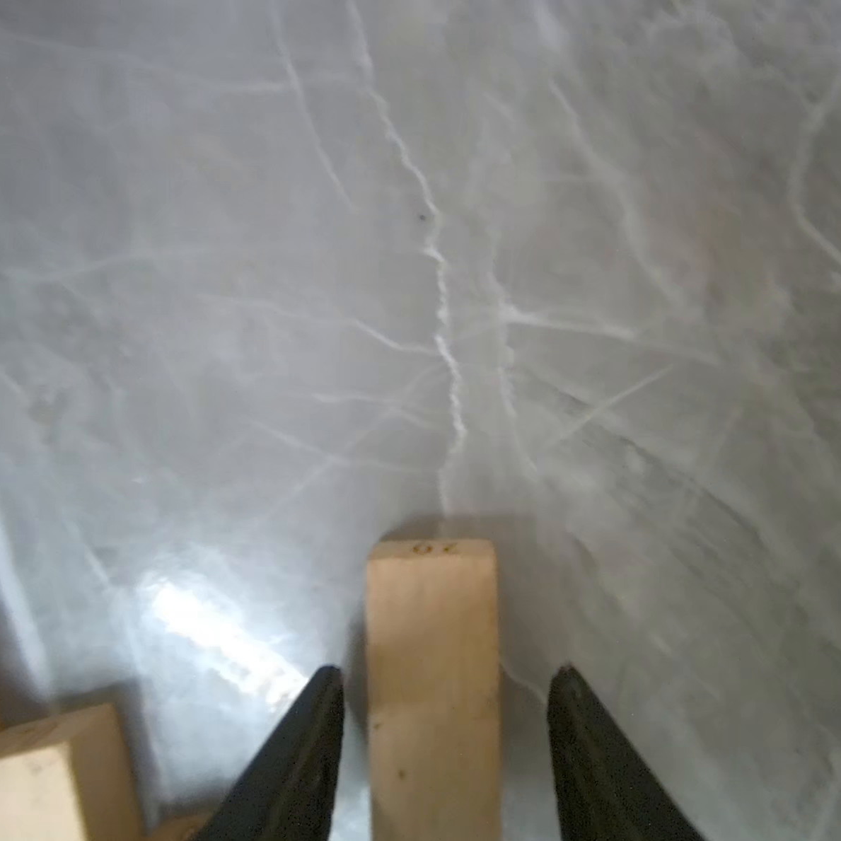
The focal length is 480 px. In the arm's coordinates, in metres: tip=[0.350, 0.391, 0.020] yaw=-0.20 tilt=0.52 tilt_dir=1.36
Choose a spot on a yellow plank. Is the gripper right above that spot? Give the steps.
Yellow plank: at (429, 578)
Where the gripper would land: (445, 694)
Offset right in the picture ≈ -0.003 m
Offset up in the picture ≈ 0.024 m
Picture right, in the arm's axes = (cos(yaw), sin(yaw)) = (cos(-0.20), sin(-0.20)) = (0.980, -0.199)
Picture up, in the arm's axes = (-sin(yaw), cos(yaw)) = (0.199, 0.980)
Move = offset right * picture right + offset up * picture up = -0.003 * (0.980, -0.199) + 0.024 * (0.199, 0.980) = (0.002, 0.024) m
Goal = tip + move = (0.350, 0.391) + (0.002, 0.024) = (0.352, 0.415) m
Distance to move = sqrt(0.002^2 + 0.024^2) = 0.024 m
Lined up (within 0.02 m)? 0.024 >= 0.02, so no
